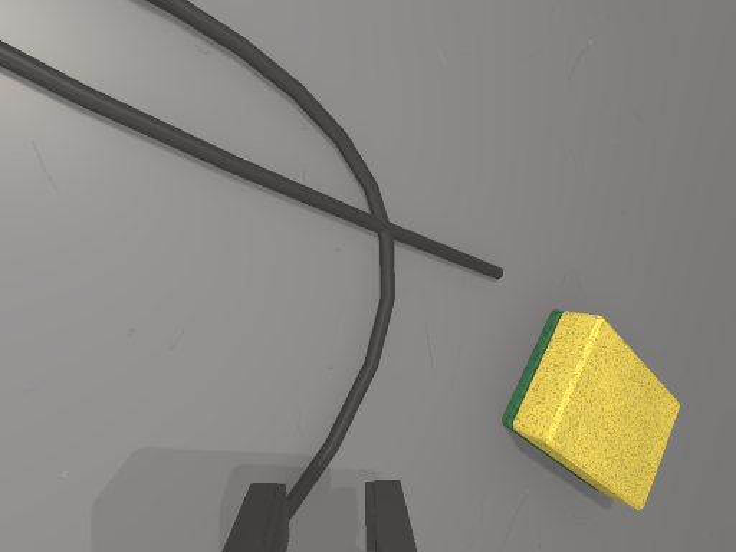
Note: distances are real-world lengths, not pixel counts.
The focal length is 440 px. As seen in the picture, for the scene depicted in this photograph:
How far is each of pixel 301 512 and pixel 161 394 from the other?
74 mm

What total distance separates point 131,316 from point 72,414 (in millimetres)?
32

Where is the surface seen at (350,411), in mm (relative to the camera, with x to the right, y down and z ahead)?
(-7, 54, 174)

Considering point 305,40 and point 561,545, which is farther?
point 561,545

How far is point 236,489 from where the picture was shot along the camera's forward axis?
159mm

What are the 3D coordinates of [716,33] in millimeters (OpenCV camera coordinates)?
(258, -179, 326)

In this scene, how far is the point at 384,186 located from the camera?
0.183 m

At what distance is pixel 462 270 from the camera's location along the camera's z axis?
20.9 cm

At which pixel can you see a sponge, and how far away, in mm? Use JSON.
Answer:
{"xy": [594, 407], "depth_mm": 221}

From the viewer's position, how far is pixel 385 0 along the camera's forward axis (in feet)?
0.586

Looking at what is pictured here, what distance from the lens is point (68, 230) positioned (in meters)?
0.128

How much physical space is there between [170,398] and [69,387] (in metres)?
0.028

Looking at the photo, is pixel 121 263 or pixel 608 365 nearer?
pixel 121 263

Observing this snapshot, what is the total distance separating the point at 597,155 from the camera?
0.259 m

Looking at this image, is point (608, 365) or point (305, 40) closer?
point (305, 40)

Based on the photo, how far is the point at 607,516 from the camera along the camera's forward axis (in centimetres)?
28.7

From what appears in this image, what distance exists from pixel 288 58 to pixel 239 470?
0.491 ft

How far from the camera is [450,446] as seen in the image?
0.694ft
